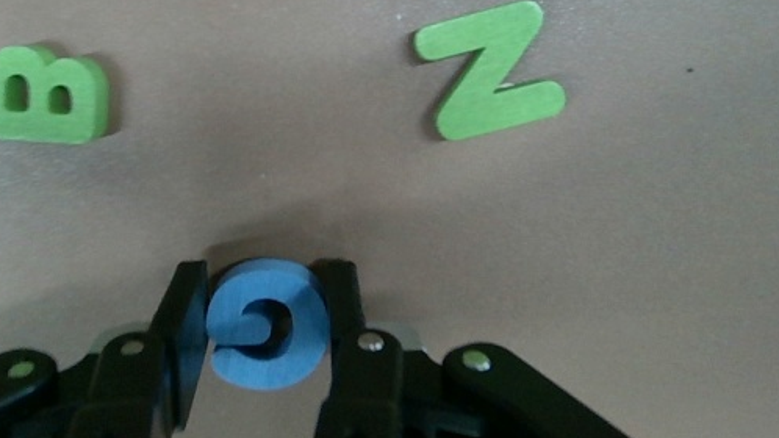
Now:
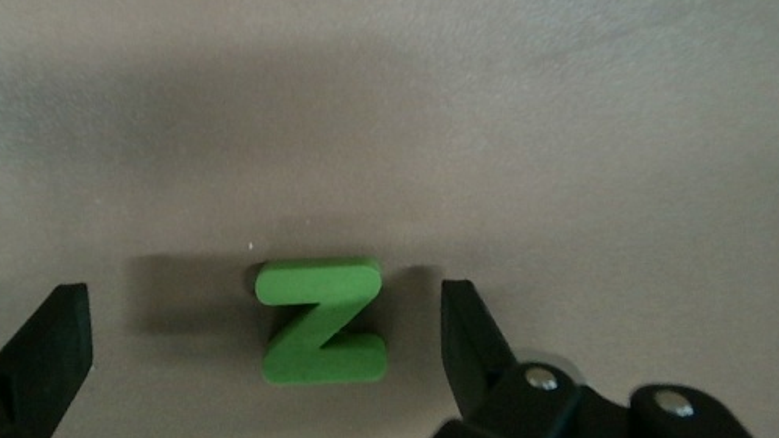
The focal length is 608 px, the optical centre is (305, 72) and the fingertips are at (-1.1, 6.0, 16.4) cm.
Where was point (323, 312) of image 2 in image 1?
[490, 55]
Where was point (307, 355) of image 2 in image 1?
[482, 103]
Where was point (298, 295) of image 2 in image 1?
[461, 44]
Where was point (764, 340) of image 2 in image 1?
out of view
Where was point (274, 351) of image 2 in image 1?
[448, 104]
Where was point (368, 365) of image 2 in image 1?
[546, 99]
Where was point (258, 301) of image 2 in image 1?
[421, 60]
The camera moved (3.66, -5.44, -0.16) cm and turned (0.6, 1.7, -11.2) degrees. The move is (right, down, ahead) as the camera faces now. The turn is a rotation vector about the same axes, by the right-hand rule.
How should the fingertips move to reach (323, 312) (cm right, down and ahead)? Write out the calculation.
Match in image 1: (490, 55)
Lens distortion: small
Corrected for the turn = (490, 55) rotated by (-0.6, -1.7, 11.2) degrees = (470, 96)
Disparity in y = 96 - 312 = -216 px
Pixels from centre = 96 - 72 = 24 px
Depth = (focal length * move down - pixels from centre * move ahead) / disparity = (608 * (-5.44) - 24 * (-0.16)) / (-216) = (-3307.52 - (-3.84)) / (-216) = -3303.68 / (-216) = 15.3 cm
Right of the camera = (x - centre x) * depth / focal length = (323 - 305) * 15.3 / 608 = 0.5 cm
Down from the camera = (y - centre y) * depth / focal length = (312 - 72) * 15.3 / 608 = 6.0 cm
Offset = (right, down, depth) - fingertips = (0.5, 6.0, 15.3) - (-1.1, 6.0, 16.4) = (1.6, 0.0, -1.1) cm
Would closing now pinch that exact spot? yes
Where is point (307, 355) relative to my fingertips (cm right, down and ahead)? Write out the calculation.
Match in image 1: (482, 103)
Lens distortion: small
Corrected for the turn = (482, 103) rotated by (-0.6, -1.7, 11.2) degrees = (453, 141)
Disparity in y = 141 - 355 = -214 px
Pixels from centre = 141 - 72 = 69 px
Depth = (focal length * move down - pixels from centre * move ahead) / disparity = (608 * (-5.44) - 69 * (-0.16)) / (-214) = (-3307.52 - (-11.04)) / (-214) = -3296.48 / (-214) = 15.4 cm
Right of the camera = (x - centre x) * depth / focal length = (307 - 305) * 15.4 / 608 = 0.1 cm
Down from the camera = (y - centre y) * depth / focal length = (355 - 72) * 15.4 / 608 = 7.2 cm
Offset = (right, down, depth) - fingertips = (0.1, 7.2, 15.4) - (-1.1, 6.0, 16.4) = (1.2, 1.2, -1.0) cm
Would closing now pinch that exact spot? maybe
